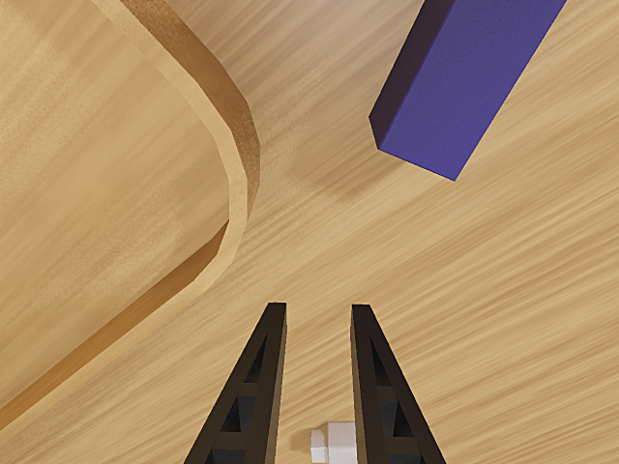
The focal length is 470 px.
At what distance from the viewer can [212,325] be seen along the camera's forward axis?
0.749 ft

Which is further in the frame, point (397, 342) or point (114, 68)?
point (397, 342)

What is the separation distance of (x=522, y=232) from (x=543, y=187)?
0.021m

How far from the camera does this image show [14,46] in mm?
165

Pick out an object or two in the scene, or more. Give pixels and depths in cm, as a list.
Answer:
- block (456, 77): 13.2 cm
- plug (335, 444): 24.5 cm

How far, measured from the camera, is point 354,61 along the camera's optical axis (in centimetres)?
16.6

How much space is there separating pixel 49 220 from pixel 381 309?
152 mm

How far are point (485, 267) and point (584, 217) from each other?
0.044 metres

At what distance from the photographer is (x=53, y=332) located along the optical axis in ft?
0.754

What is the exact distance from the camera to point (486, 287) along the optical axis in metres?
0.212

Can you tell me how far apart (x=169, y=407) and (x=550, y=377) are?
7.95 inches

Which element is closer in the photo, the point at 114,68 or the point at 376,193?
the point at 114,68

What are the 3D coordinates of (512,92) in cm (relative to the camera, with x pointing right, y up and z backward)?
(7.3, 5.1, -17.0)

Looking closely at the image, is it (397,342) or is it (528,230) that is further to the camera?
(397,342)

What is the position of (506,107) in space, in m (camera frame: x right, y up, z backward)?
(0.072, 0.046, -0.172)

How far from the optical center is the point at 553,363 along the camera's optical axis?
0.233m

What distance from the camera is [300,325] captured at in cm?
22.6

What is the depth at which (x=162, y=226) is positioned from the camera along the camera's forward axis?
7.82 inches
